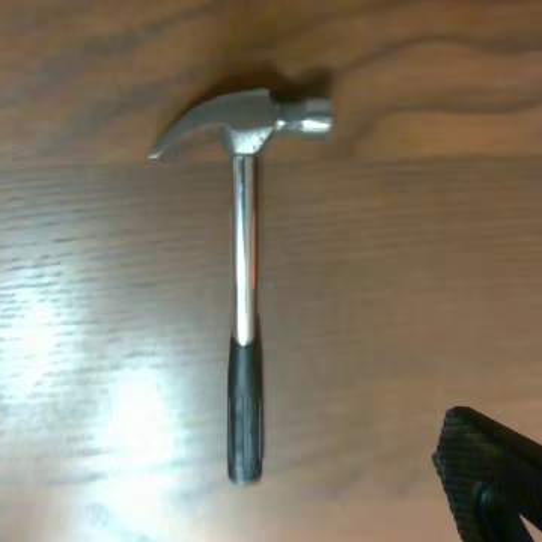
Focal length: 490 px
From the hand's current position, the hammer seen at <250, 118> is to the right.
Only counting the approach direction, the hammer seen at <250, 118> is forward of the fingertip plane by 4.3 inches.
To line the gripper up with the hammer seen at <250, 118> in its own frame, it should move 0.7 inches to the right and 1.9 inches up.
